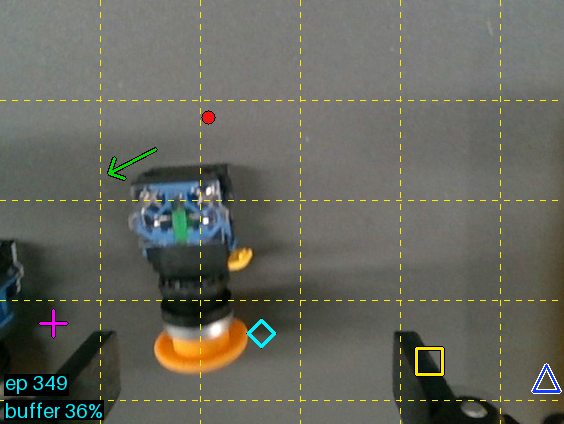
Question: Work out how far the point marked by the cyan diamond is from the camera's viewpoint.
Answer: approximately 22.5 centimeters

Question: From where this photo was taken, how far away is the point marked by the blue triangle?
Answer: approximately 23.4 centimeters

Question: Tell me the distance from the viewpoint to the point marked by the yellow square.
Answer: approximately 13.0 centimeters

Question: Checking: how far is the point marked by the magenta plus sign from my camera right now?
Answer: approximately 22.2 centimeters

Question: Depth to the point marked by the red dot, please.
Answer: approximately 19.0 centimeters

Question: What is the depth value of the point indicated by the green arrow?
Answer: approximately 19.7 centimeters

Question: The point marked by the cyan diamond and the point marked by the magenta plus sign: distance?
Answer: approximately 9.7 centimeters

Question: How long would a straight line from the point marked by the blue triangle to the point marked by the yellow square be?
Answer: approximately 14.3 centimeters

